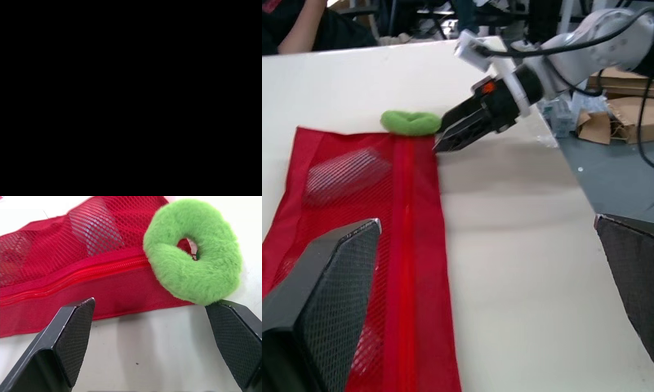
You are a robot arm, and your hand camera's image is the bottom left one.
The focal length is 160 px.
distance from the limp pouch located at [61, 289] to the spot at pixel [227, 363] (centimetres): 11
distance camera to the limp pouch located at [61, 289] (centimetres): 12
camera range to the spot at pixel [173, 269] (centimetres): 8
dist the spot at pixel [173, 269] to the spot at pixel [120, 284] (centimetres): 4
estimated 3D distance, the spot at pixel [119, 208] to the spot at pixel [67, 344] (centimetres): 11
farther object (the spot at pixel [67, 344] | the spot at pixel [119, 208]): spot at pixel [119, 208]
